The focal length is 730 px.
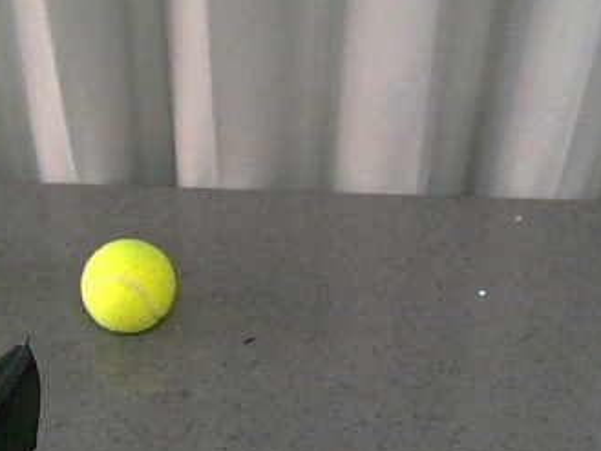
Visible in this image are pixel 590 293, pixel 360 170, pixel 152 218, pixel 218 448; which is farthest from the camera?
pixel 360 170

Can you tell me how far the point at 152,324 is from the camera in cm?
52.7

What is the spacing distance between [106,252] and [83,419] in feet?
0.389

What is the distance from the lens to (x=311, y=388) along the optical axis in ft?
1.613

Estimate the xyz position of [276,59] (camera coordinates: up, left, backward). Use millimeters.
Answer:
(155, 23, -672)

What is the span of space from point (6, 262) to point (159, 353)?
18.4cm

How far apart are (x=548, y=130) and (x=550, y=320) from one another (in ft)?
0.706

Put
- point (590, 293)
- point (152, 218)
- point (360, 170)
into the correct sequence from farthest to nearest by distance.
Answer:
point (360, 170) > point (152, 218) > point (590, 293)

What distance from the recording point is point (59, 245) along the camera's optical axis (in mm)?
629

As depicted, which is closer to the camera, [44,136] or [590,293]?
[590,293]

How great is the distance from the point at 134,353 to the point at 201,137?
10.39 inches

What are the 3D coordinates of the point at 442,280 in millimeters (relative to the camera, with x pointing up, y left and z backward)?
(-45, -117, -605)

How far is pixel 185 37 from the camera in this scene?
0.652m

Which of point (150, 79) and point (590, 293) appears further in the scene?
point (150, 79)

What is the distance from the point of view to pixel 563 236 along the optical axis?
675 millimetres

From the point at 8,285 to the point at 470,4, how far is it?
46.4 centimetres

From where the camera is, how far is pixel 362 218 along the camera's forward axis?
2.260 ft

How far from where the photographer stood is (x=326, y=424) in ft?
1.527

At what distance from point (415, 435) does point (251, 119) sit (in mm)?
353

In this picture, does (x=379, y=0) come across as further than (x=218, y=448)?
Yes

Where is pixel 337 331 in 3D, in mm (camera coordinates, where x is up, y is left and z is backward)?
(-78, -26, -543)

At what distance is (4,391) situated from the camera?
88mm

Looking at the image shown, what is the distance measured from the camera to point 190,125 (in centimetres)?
70.3
